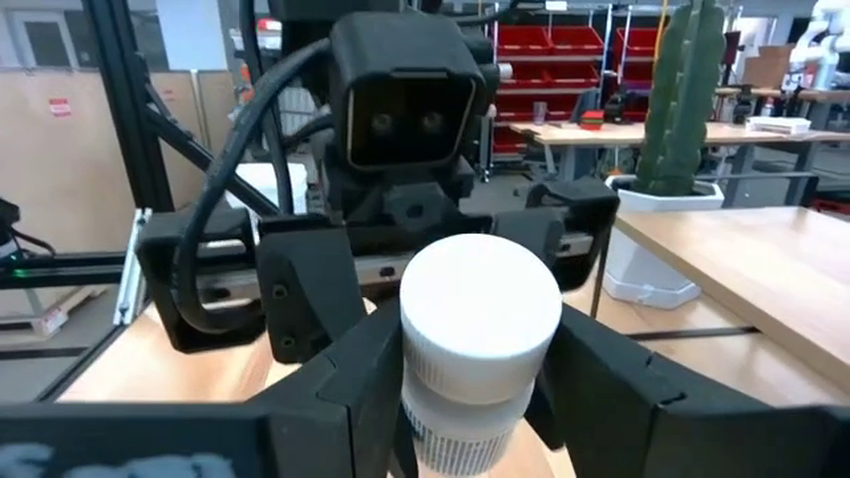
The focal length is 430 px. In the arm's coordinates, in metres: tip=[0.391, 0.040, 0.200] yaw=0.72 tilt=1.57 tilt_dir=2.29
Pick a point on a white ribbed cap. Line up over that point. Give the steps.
White ribbed cap: pixel (480, 296)
Spot straight below the gripper: (468, 315)
Gap right in the picture ~ 0.001 m
Gap up in the picture ~ -0.016 m, ignoring height (the point only appears above the landing spot because of the viewpoint)
Picture right, in the arm's axes = (cos(yaw), sin(yaw)) = (cos(0.72), sin(0.72)) = (0.752, 0.659)
Picture up, in the arm's axes = (-sin(yaw), cos(yaw)) = (-0.659, 0.752)
Move = gap right * picture right + gap up * picture up = 0.001 * (0.752, 0.659) + (-0.016) * (-0.659, 0.752) = (0.011, -0.011) m
Goal = tip + move = (0.391, 0.040) + (0.011, -0.011) = (0.402, 0.029) m
Distance to move = sqrt(0.011**2 + (-0.011)**2) = 0.016 m
Lined up to begin with (within 0.02 m)? 0.016 < 0.02, so yes
